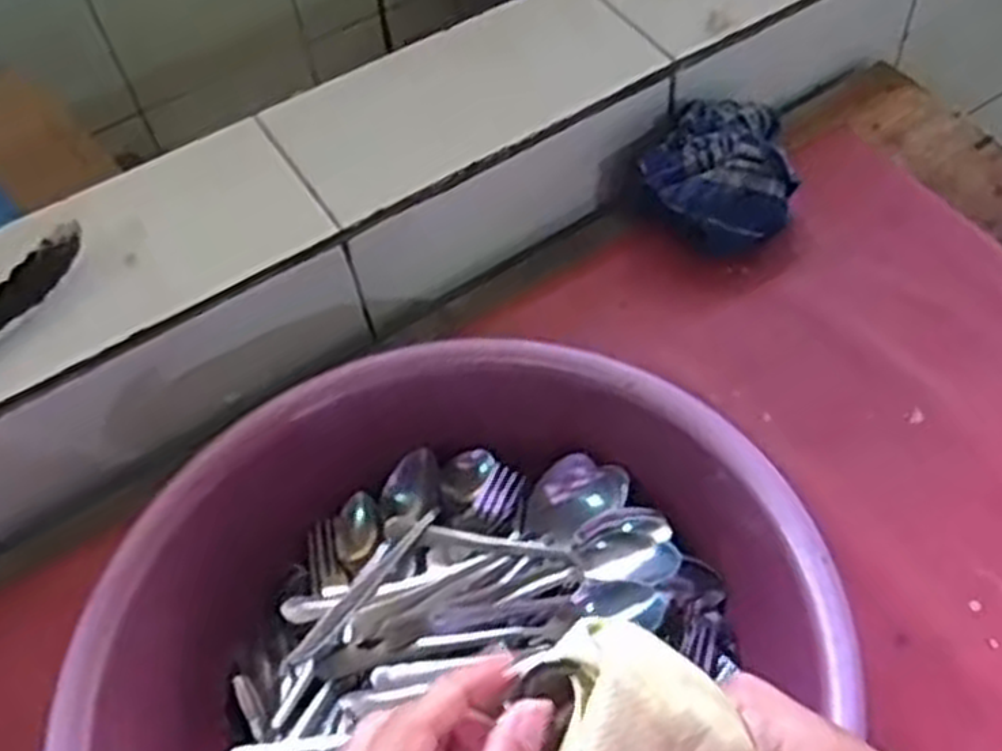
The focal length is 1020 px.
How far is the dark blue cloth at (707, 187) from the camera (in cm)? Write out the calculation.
Endpoints: (636, 181), (799, 182)
Physical size ≈ 13.3 cm
Size in the image = √((799 − 636)² + (182 − 181)²) = 163 px
Distance = focal length × physical size / size in the image = 1020 × 13.3 / 163 = 83.2 cm
